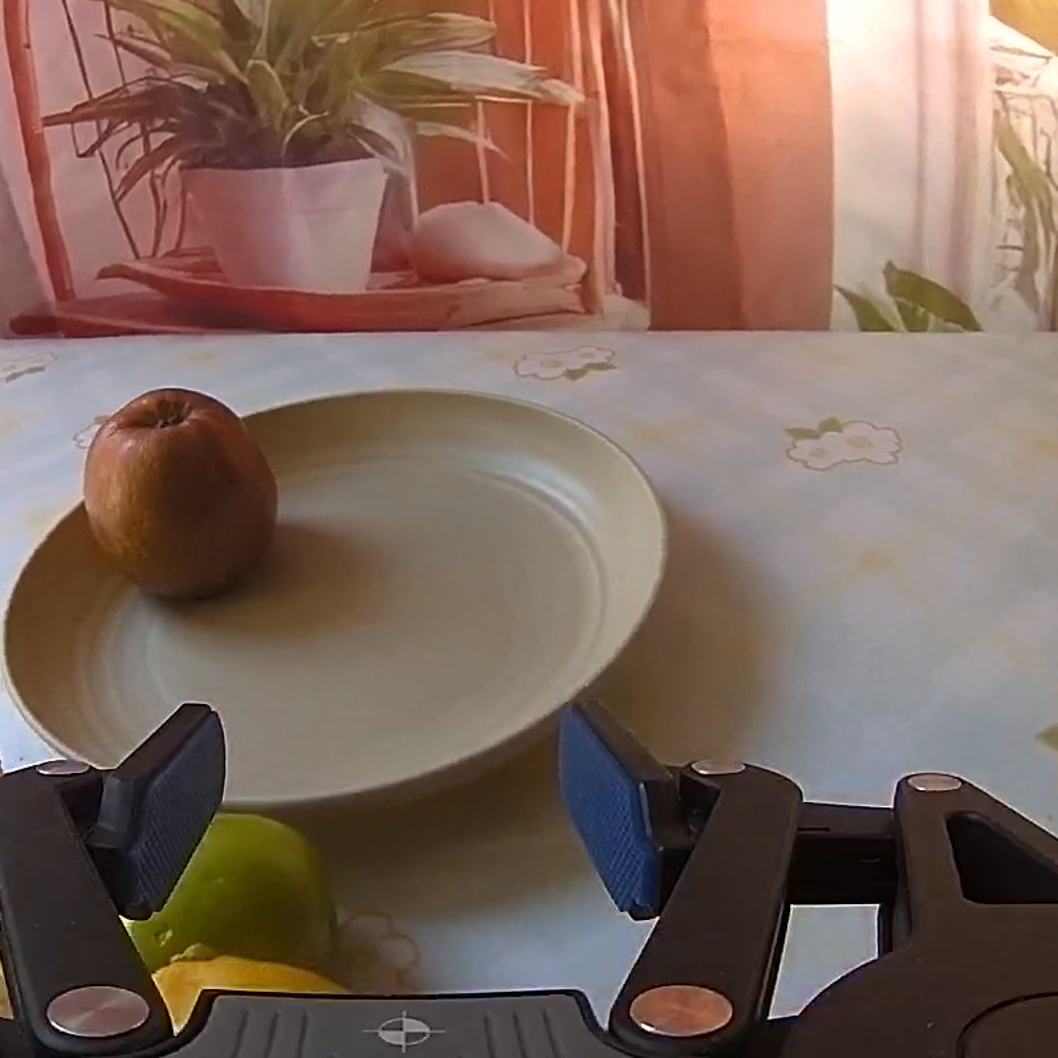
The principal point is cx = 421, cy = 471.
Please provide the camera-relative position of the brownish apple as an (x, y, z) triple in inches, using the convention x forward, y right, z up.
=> (11.4, -2.5, -0.3)
